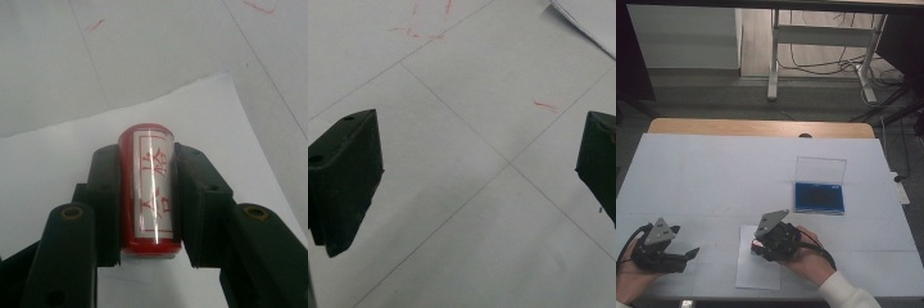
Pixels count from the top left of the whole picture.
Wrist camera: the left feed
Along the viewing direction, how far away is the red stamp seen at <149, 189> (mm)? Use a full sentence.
The range from the camera to the red stamp seen at <149, 189> is 87 mm.
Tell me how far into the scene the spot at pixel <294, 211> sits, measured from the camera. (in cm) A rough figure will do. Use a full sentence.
In camera coordinates, the spot at pixel <294, 211> has a depth of 14 cm.
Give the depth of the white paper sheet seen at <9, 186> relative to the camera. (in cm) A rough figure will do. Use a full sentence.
From where the picture was taken, the white paper sheet seen at <9, 186> is about 12 cm away.
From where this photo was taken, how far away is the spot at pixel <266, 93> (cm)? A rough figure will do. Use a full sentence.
The camera sees the spot at pixel <266, 93> at a depth of 16 cm.
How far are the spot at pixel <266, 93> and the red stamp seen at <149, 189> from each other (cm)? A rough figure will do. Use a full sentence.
The vector from the spot at pixel <266, 93> to the red stamp seen at <149, 189> has a length of 11 cm.
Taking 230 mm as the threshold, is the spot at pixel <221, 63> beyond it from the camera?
no
